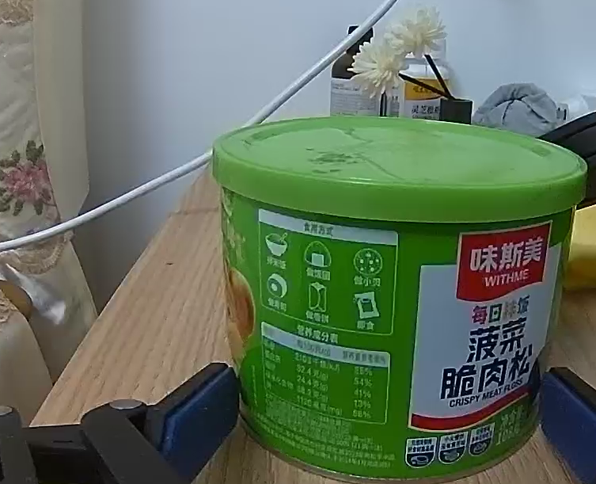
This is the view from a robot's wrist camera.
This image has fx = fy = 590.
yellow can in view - no
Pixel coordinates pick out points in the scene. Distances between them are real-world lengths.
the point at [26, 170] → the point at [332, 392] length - 31.2 centimetres
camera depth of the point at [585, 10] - 41.8 centimetres
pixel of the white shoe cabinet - no white shoe cabinet in this image
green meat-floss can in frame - yes
